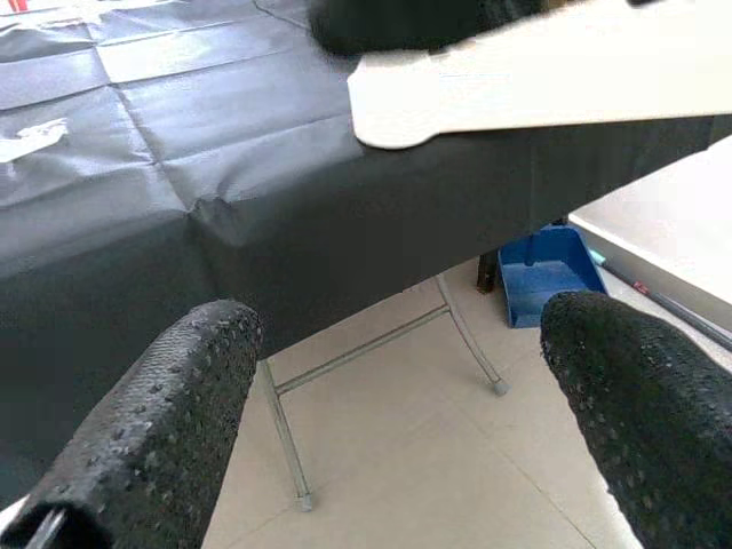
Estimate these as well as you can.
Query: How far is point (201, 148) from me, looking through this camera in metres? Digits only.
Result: 0.343
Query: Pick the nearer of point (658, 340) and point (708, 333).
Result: point (658, 340)
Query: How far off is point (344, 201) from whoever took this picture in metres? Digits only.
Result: 0.315
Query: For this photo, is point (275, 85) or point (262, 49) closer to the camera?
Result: point (275, 85)
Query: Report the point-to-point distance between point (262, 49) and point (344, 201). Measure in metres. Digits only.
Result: 0.333
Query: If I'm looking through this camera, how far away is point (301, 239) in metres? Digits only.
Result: 0.311
